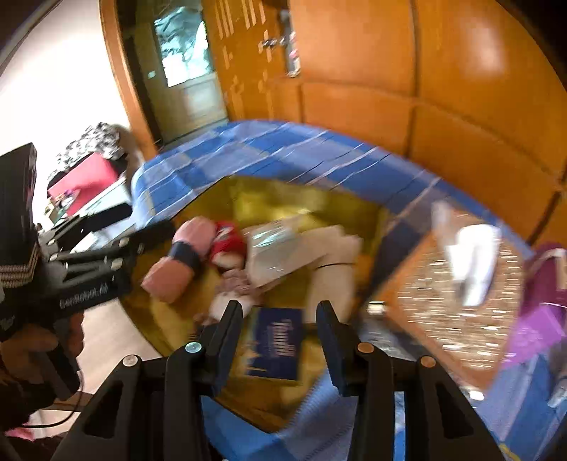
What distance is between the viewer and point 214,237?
28.5 centimetres

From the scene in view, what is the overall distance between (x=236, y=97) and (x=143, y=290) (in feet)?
5.894

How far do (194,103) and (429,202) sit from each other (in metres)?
3.658

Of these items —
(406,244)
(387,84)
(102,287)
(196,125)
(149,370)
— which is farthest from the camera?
(196,125)

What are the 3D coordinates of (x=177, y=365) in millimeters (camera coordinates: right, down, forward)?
(-36, 42, 63)

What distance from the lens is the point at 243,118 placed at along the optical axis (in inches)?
62.95

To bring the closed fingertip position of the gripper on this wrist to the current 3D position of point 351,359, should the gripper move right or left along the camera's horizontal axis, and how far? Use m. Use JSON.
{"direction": "right", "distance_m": 0.026}

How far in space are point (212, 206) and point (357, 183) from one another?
266mm

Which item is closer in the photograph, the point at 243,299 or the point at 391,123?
the point at 243,299

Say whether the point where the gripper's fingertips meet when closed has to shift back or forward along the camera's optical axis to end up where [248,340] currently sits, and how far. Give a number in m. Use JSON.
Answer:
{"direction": "forward", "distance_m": 0.059}

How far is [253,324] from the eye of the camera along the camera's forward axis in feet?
0.649

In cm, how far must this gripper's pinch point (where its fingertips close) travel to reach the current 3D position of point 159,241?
9.6

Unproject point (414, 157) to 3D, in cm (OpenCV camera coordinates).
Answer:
(32.5, -21.5, 41.9)

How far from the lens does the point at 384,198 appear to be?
13.28 inches

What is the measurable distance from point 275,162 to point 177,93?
10.886 feet

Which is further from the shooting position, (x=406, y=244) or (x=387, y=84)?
(x=387, y=84)

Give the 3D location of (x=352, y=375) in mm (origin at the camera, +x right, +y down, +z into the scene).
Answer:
(26, 46, 65)

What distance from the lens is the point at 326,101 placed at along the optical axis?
1.730 feet

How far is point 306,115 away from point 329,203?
0.505 meters

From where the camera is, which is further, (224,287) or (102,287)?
(224,287)

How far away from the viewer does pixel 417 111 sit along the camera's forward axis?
0.337 meters

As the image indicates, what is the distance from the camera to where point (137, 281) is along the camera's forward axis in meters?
0.268

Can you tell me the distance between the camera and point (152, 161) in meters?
0.664

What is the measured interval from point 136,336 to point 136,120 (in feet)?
5.033

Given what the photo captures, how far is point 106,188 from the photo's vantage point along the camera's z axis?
1.067 meters

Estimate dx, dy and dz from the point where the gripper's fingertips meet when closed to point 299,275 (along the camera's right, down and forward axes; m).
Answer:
(0.023, -0.004, 0.124)

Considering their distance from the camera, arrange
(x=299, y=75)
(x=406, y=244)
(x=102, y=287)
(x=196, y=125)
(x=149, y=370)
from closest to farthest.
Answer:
(x=149, y=370)
(x=102, y=287)
(x=406, y=244)
(x=299, y=75)
(x=196, y=125)
